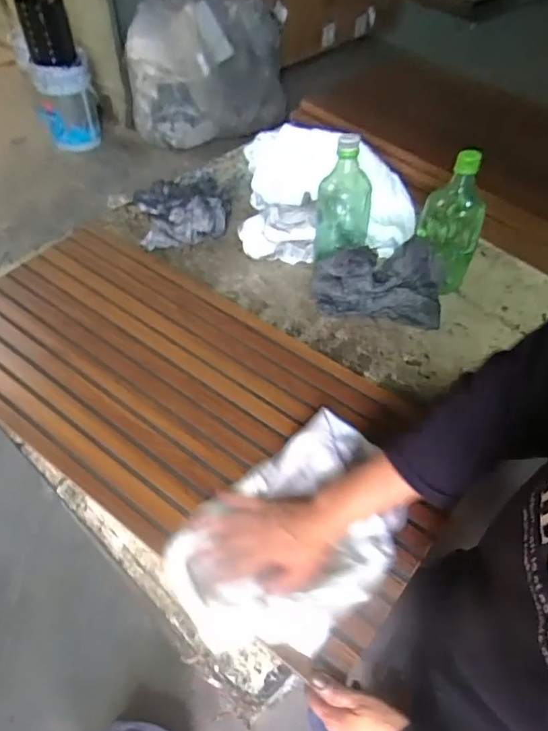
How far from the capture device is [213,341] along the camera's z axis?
27.49 inches

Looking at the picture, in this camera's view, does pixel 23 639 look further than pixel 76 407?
Yes

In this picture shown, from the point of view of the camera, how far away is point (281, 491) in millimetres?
520

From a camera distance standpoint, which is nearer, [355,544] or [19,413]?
[355,544]

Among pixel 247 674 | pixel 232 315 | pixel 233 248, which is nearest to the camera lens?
pixel 247 674

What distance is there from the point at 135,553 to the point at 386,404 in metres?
0.387

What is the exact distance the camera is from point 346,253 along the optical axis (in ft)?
2.464

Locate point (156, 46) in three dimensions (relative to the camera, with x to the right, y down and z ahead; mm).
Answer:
(-542, -1377, 2390)

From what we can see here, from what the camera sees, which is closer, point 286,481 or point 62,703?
point 286,481

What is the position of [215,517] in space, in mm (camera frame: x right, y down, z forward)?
(-66, 172, 489)

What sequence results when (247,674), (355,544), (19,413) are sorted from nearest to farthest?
1. (247,674)
2. (355,544)
3. (19,413)

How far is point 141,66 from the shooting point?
8.173 ft

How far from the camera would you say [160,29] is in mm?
2389

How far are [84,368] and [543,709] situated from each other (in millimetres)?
624

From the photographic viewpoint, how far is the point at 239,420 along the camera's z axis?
0.608 m

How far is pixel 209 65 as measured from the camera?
2.396 m

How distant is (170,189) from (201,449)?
21.62 inches

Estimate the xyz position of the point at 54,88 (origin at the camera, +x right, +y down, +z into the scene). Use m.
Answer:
(-1.031, -1.243, 2.415)

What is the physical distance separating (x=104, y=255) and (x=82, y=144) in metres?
2.103

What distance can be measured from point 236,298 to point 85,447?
35.1 centimetres

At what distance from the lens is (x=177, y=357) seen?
0.676 meters

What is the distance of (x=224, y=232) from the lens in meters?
0.888

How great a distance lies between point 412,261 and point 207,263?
0.339m
